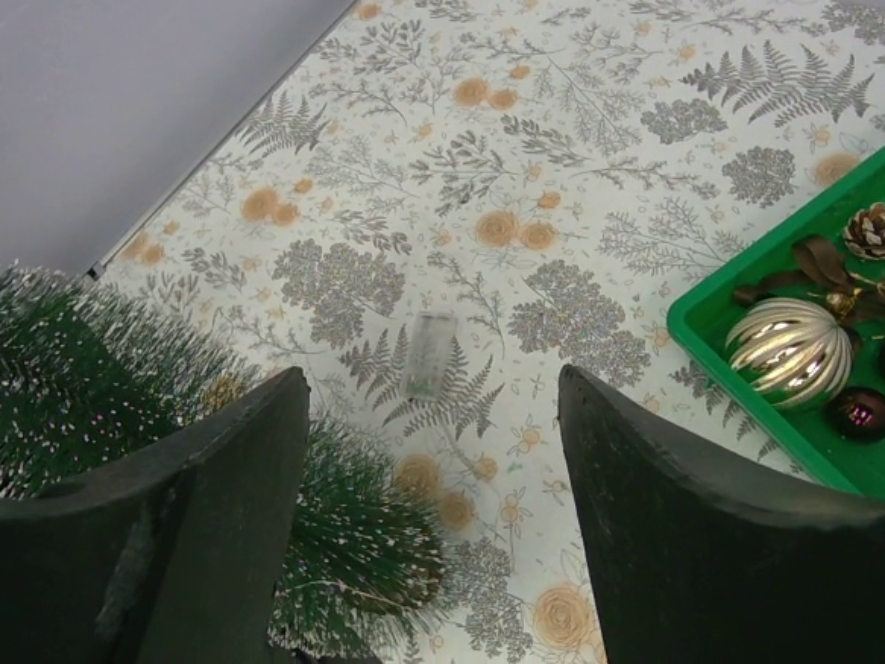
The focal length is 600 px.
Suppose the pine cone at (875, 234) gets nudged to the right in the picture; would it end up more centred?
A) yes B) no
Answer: B
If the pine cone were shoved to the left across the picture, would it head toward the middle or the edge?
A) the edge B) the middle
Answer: B
